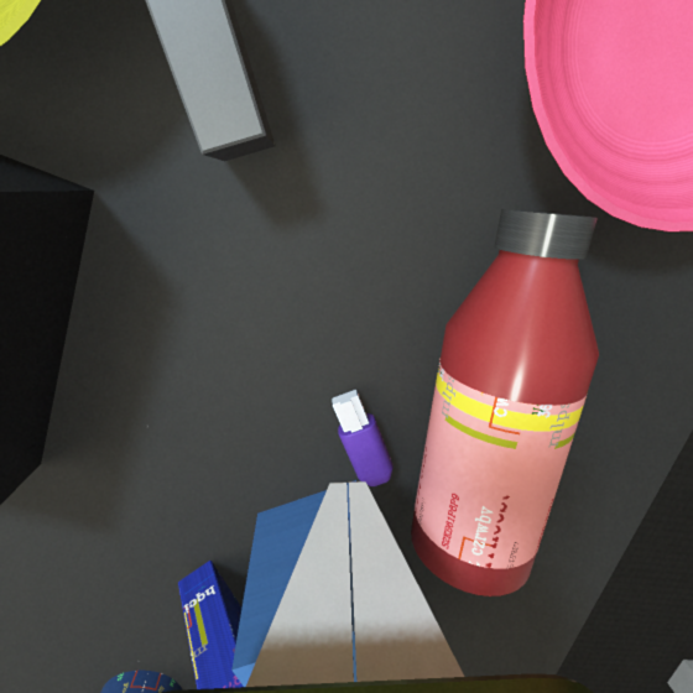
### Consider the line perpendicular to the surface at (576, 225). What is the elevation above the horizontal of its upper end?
Roughly 83 deg

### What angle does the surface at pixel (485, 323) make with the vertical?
Roughly 28 deg

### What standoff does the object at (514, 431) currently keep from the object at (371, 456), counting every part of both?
Roughly 0.5 inches

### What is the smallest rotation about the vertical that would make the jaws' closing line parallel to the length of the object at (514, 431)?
Roughly 84 deg

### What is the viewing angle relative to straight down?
Roughly 21 deg

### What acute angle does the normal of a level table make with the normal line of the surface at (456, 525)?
Roughly 43 deg

